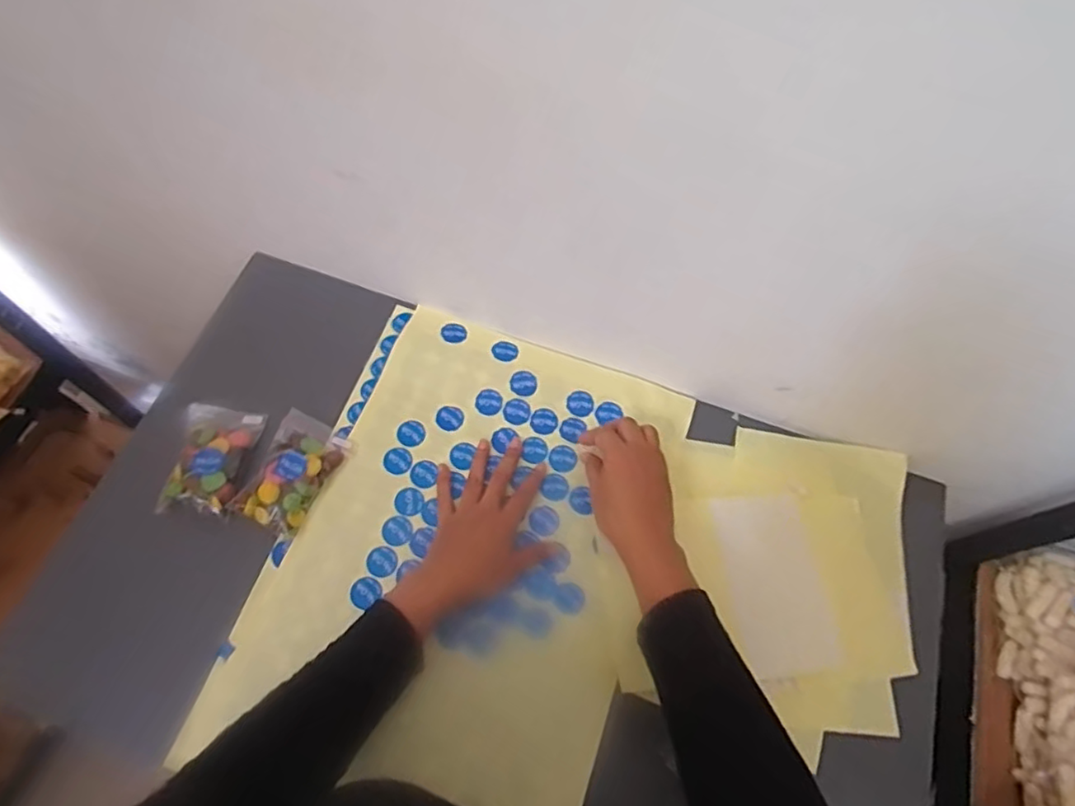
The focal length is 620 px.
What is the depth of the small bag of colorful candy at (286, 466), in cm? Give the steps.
Edges: (324, 424), (259, 524)
Actual span ~ 11.7 cm
Span in the image = sqrt((324 - 259)**2 + (524 - 424)**2) = 119 px
Depth = focal length * actual span / span in the image = 620 * 11.7 / 119 = 61.0 cm
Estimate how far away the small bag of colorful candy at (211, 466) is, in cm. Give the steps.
Edges: (229, 408), (197, 510)
Actual span ~ 10.7 cm
Span in the image = sqrt((229 - 197)**2 + (510 - 408)**2) = 107 px
Depth = focal length * actual span / span in the image = 620 * 10.7 / 107 = 62.0 cm
